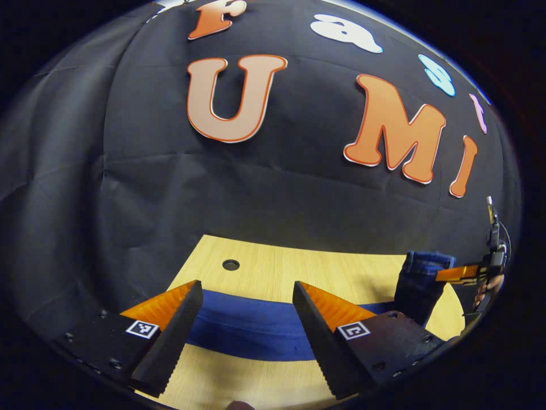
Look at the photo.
nearer of the jeans located at [249, 329] and the black cloth wall located at [254, 188]: the jeans
depth at the table located at [283, 268]: 58cm
the jeans located at [249, 329] to the black cloth wall located at [254, 188] dist: 45cm
pixel [313, 171] camera range: 52cm
straight-line distance pixel [388, 251] to the table located at [283, 268]: 53cm
camera range to pixel [319, 160]: 50cm
farther from viewpoint pixel [135, 90] vs pixel [388, 251]: pixel [388, 251]
